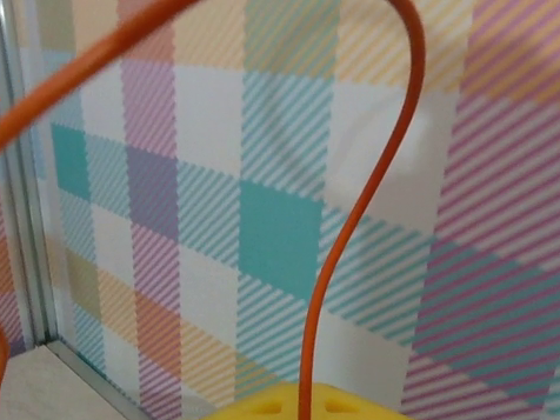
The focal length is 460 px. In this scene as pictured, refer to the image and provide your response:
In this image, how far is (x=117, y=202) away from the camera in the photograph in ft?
1.77

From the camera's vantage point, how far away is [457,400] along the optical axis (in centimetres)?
30.1

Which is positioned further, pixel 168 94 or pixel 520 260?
pixel 168 94

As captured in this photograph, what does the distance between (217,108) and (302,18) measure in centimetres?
11.2

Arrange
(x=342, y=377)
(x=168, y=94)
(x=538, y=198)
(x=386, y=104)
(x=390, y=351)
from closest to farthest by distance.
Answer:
(x=538, y=198)
(x=386, y=104)
(x=390, y=351)
(x=342, y=377)
(x=168, y=94)

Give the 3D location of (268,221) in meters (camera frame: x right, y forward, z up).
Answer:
(-0.009, 0.386, -0.010)

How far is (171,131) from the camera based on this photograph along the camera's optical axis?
0.45 metres

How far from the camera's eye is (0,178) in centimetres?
66.9

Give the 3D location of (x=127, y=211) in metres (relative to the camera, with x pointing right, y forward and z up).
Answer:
(-0.172, 0.531, -0.002)

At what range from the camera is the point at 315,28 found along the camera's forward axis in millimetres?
319

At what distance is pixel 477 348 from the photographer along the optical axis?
28.5 centimetres

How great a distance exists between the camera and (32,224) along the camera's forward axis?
0.69m

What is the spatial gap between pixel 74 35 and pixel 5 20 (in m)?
0.15

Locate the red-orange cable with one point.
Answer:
(307,386)

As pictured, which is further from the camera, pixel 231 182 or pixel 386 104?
pixel 231 182

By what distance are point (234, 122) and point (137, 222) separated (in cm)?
20.1

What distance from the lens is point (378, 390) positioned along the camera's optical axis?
343mm

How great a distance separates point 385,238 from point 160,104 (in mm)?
259
